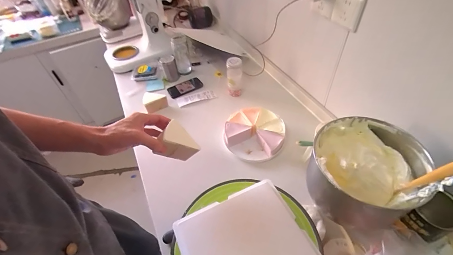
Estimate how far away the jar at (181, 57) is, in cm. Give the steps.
Edges: (177, 34), (185, 75)
Actual size ≈ 18.1 cm
Size in the image = sqrt((185 - 177)^2 + (75 - 34)^2) = 42 px
Focal length ≈ 240 px
Distance from the camera = focal length * actual size / size in the image = 240 * 18.1 / 42 = 103.4 cm
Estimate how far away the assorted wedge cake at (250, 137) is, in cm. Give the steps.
Edges: (222, 134), (285, 134)
Actual size ≈ 20.8 cm
Size in the image = 285 - 222 = 63 px
Distance from the camera = focal length * actual size / size in the image = 240 * 20.8 / 63 = 79.2 cm
